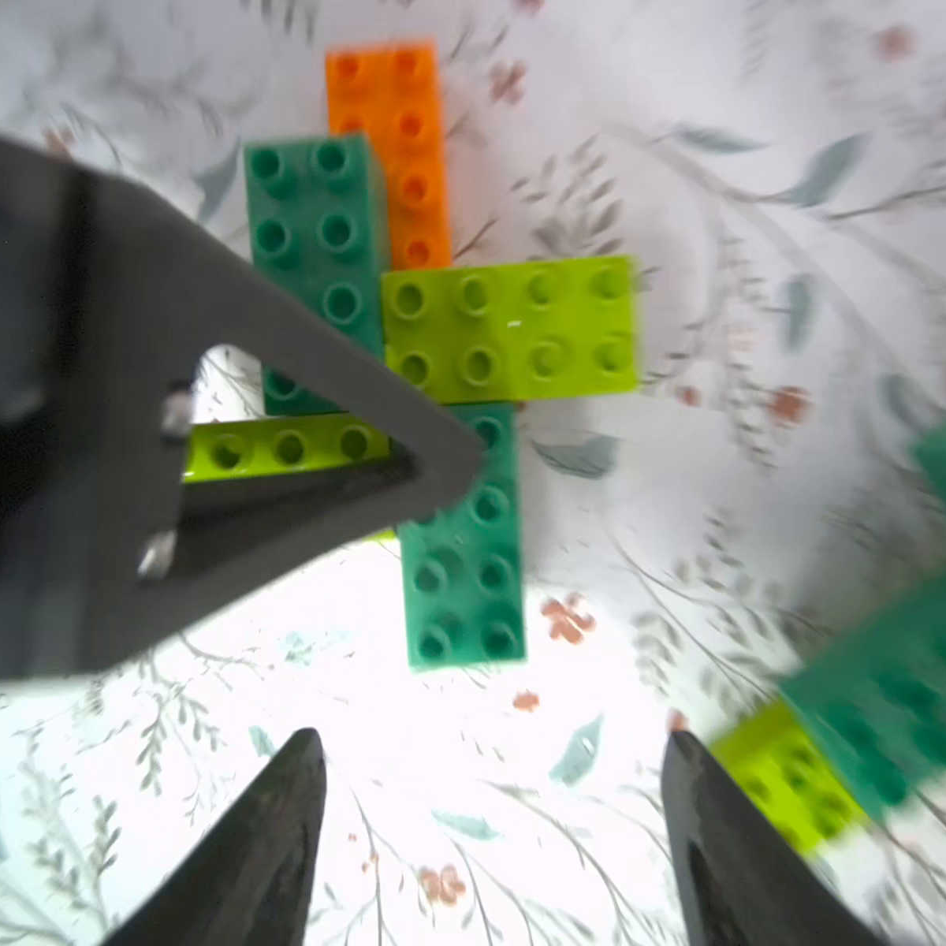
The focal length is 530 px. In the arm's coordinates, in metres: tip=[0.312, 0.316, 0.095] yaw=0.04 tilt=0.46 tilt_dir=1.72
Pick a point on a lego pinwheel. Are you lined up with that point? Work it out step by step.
Lego pinwheel: at (456, 360)
Going straight down, the gripper lands at: (506, 674)
Gap right in the image ≈ -0.013 m
Gap up in the image ≈ 0.074 m
Image right, in the arm's axes = (cos(yaw), sin(yaw)) = (cos(0.04), sin(0.04)) = (0.999, 0.040)
Image up, in the arm's axes = (-sin(yaw), cos(yaw)) = (-0.040, 0.999)
Move = gap right * image right + gap up * image up = -0.013 * (0.999, 0.040) + 0.074 * (-0.040, 0.999) = (-0.016, 0.073) m
Target = tip + move = (0.312, 0.316) + (-0.016, 0.073) = (0.296, 0.389) m
Distance to move = sqrt((-0.016)^2 + 0.073^2) = 0.075 m
Lined up (within 0.02 m)? 0.075 >= 0.02, so no
